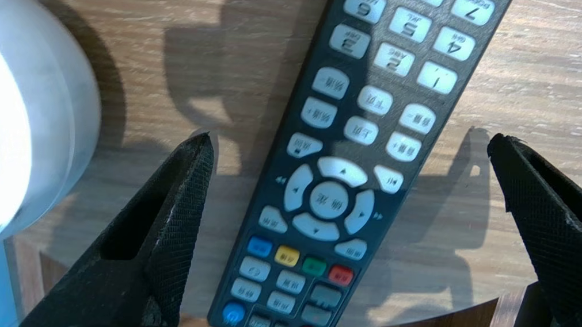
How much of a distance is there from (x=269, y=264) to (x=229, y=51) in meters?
0.076

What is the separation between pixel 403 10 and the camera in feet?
0.332

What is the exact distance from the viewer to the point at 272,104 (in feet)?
0.423

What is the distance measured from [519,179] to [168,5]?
0.377ft

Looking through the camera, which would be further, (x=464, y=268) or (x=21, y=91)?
(x=464, y=268)

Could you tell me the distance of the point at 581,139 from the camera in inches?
4.95

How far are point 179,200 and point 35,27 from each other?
5.9 centimetres

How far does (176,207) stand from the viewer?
0.084 meters

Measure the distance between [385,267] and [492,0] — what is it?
10.5 centimetres

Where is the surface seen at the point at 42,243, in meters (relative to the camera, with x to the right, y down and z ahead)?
(-0.102, 0.033, 0.158)

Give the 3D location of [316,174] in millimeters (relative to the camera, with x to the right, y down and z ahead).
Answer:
(8, 4, 122)

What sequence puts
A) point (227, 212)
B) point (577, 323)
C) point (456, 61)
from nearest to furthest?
1. point (577, 323)
2. point (456, 61)
3. point (227, 212)

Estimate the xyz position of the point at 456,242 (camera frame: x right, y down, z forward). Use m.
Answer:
(0.066, 0.032, 0.146)

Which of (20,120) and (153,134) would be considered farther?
(153,134)

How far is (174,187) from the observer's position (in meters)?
0.089

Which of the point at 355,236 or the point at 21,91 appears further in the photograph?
the point at 355,236

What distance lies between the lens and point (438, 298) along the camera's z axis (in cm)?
15.7

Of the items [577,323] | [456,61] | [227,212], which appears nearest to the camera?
[577,323]

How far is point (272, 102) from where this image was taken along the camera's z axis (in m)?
0.129

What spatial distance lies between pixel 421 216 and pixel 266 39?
8.7cm

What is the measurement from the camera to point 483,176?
13.4 centimetres

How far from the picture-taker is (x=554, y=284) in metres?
0.080
